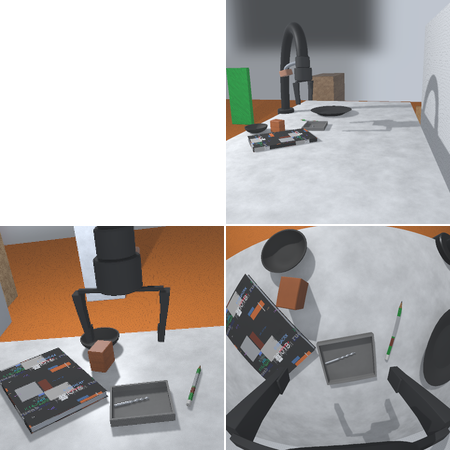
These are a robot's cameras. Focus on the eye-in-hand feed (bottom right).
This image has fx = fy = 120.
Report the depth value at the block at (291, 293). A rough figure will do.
16 centimetres.
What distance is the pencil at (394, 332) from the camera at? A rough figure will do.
22 centimetres.
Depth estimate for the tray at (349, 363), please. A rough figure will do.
24 centimetres.
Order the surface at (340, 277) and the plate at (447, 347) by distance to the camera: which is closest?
The surface at (340, 277).
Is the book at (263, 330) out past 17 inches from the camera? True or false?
False.
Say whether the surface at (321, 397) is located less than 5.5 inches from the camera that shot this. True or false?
False.
